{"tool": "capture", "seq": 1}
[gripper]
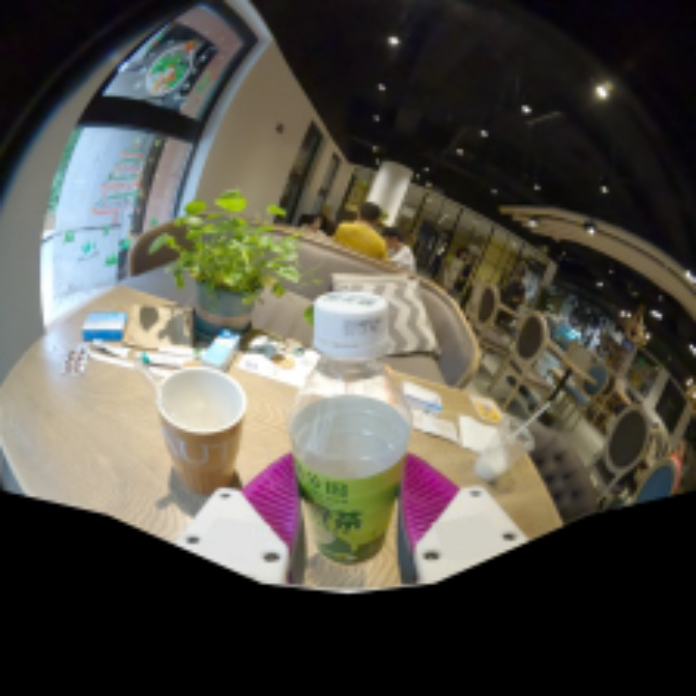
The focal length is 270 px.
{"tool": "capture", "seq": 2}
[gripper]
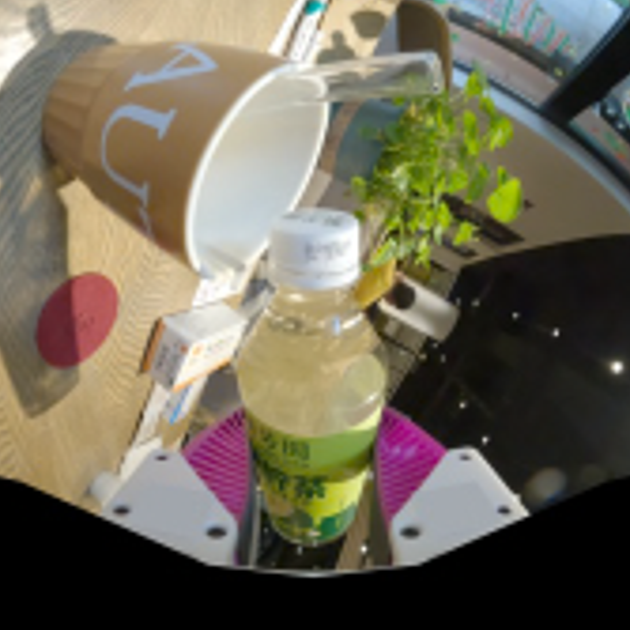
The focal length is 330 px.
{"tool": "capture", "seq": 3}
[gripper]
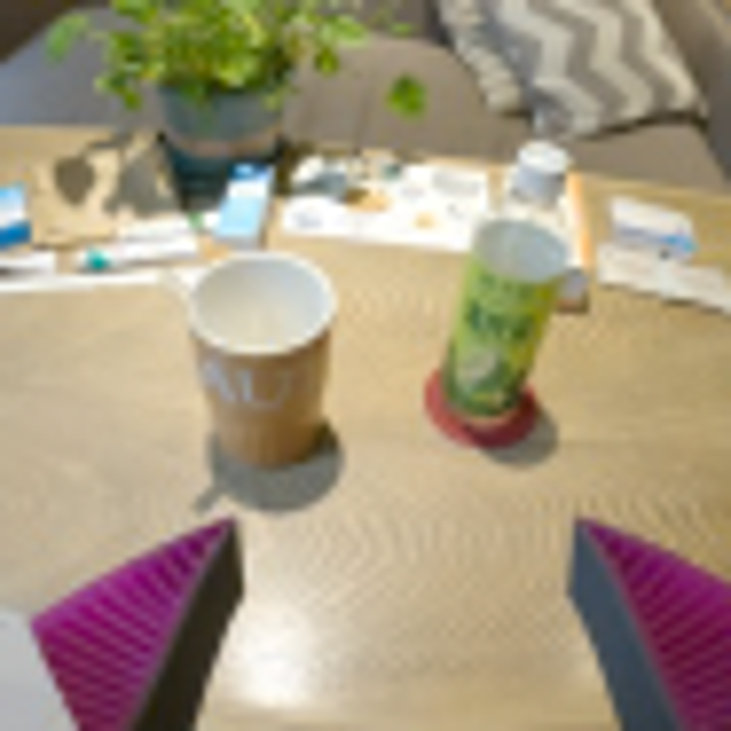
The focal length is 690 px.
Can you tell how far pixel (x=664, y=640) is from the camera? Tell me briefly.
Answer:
Depth: 0.099 meters.
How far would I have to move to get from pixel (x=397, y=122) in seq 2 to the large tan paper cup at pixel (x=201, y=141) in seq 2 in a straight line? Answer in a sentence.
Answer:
I'd say 0.350 meters.
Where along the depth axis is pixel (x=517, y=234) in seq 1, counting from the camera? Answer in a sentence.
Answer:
It's about 5.096 meters away.
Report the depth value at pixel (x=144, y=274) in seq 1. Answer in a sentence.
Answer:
The camera is 0.994 meters from pixel (x=144, y=274) in seq 1.
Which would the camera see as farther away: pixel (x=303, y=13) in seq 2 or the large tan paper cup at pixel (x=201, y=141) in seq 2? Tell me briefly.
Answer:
Farther: pixel (x=303, y=13) in seq 2
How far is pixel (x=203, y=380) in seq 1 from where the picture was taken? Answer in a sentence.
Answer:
Its depth is about 0.252 meters.
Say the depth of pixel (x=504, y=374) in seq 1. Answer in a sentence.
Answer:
It's roughly 3.028 meters from the lens.
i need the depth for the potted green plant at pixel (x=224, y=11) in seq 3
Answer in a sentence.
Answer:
The potted green plant at pixel (x=224, y=11) in seq 3 sits about 0.550 meters away.
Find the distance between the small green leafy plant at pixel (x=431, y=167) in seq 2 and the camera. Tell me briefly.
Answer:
Depth: 0.344 meters.
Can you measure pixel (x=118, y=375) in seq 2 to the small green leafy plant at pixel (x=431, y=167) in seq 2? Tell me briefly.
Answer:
Around 0.430 meters, point to point.
